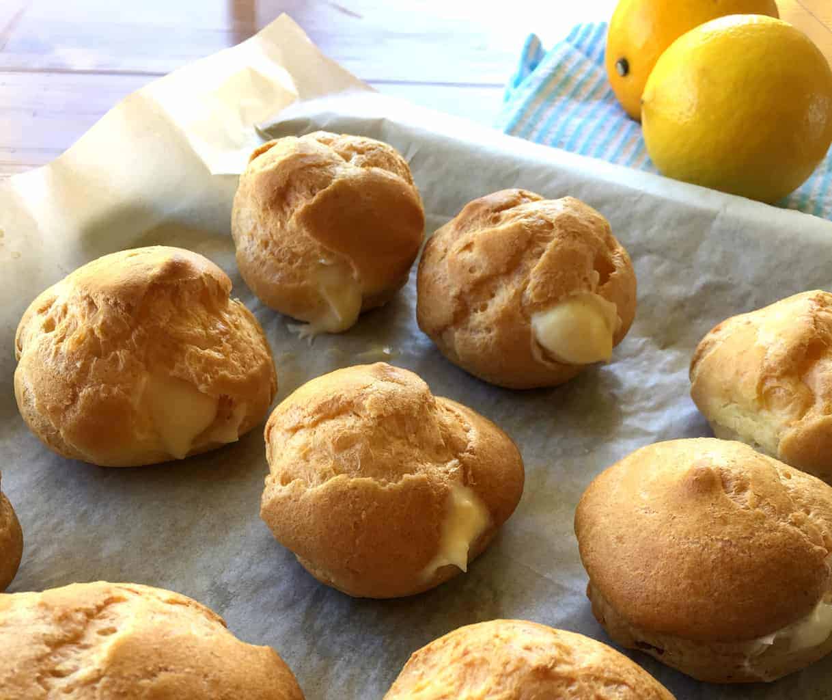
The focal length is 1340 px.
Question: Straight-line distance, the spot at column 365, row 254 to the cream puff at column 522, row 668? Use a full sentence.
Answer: Measured in 3D, the distance from the spot at column 365, row 254 to the cream puff at column 522, row 668 is 165mm.

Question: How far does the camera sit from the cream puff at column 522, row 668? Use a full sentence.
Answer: Measured from the camera, the cream puff at column 522, row 668 is 279mm away.

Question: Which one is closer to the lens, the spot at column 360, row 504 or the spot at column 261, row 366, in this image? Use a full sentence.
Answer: Measured from the camera, the closer of the spot at column 360, row 504 and the spot at column 261, row 366 is the spot at column 360, row 504.

